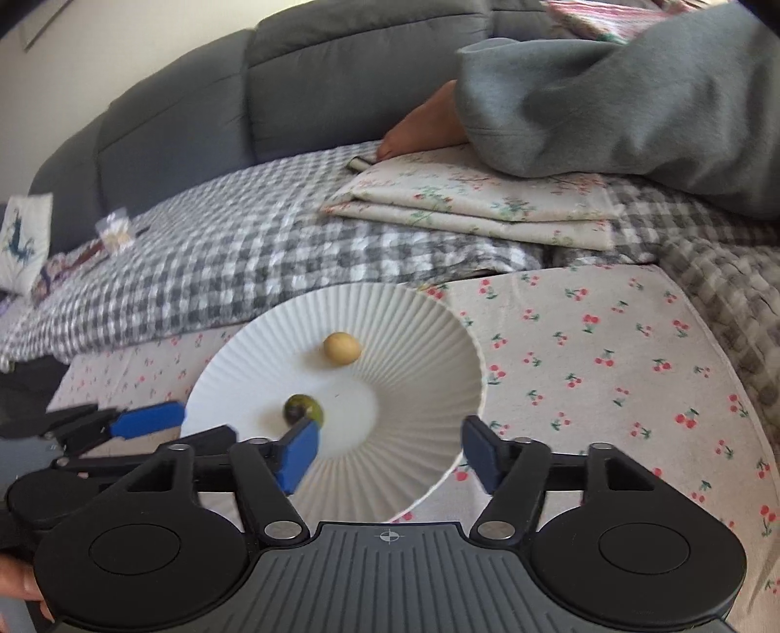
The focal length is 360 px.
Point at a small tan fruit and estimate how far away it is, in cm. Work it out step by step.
Pixel: (342, 347)
Endpoints: (324, 352), (361, 345)
Apparent span = √((361 − 324)² + (352 − 345)²) = 38 px
Real span ≈ 3.0 cm
Distance = focal length × real span / apparent span = 360 × 3.0 / 38 = 28.4 cm
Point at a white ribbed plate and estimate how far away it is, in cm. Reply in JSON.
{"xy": [429, 341], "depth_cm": 25.9}
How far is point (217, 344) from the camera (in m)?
0.362
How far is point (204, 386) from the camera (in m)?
0.263
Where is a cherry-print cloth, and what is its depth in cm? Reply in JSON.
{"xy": [609, 351], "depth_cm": 23.7}
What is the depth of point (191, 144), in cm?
75.1
